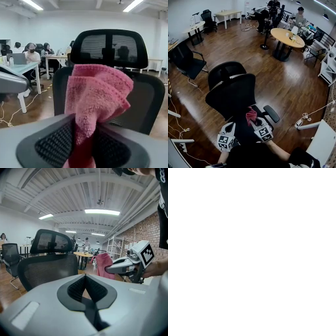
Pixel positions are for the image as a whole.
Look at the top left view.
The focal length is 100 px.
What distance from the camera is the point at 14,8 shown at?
2426 mm

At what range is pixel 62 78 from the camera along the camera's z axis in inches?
18.81

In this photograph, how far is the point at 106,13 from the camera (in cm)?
325.6

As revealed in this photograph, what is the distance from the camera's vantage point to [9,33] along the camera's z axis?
3.05 meters

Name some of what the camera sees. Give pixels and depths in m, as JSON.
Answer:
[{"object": "backrest", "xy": [153, 99], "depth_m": 0.346}, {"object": "pink cloth", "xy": [94, 99], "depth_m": 0.094}]

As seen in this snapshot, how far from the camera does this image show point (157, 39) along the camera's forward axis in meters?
3.41

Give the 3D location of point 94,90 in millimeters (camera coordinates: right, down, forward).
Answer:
(10, 7, 96)

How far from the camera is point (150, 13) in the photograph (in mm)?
3065

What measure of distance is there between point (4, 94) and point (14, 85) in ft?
0.09

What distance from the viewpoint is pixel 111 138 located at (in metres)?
0.07

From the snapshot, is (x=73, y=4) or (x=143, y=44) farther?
(x=73, y=4)

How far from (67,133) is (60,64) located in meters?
3.22

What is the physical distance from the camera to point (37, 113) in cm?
163.5

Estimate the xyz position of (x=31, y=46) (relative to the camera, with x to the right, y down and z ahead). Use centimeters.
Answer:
(-122.8, -83.5, 205.0)

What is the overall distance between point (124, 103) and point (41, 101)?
2129 millimetres

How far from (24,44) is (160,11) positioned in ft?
20.37

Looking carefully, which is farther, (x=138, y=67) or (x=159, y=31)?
(x=159, y=31)

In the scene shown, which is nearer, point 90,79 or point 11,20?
point 90,79
